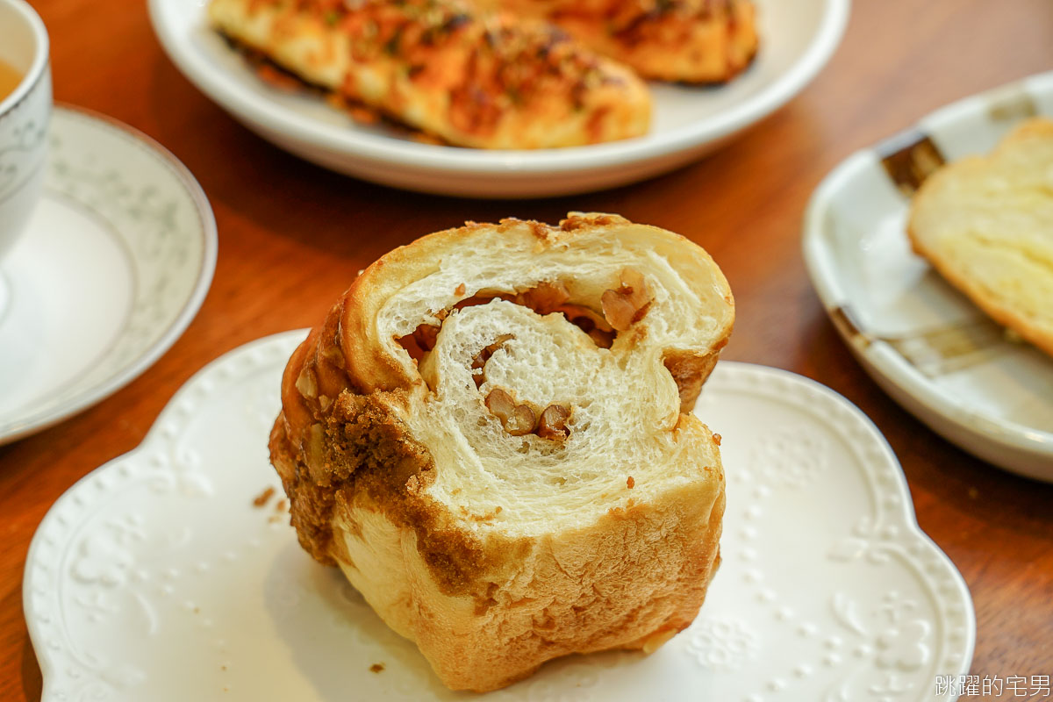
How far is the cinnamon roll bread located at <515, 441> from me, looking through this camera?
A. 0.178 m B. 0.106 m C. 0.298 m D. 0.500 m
C.
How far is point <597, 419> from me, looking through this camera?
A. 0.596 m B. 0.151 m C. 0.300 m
C.
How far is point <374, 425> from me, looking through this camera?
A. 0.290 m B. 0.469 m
A.
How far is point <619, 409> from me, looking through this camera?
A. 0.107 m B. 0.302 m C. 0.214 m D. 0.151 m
B.
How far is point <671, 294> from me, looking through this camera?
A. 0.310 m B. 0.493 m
A.
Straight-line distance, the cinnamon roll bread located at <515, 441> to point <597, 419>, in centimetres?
1.7 cm
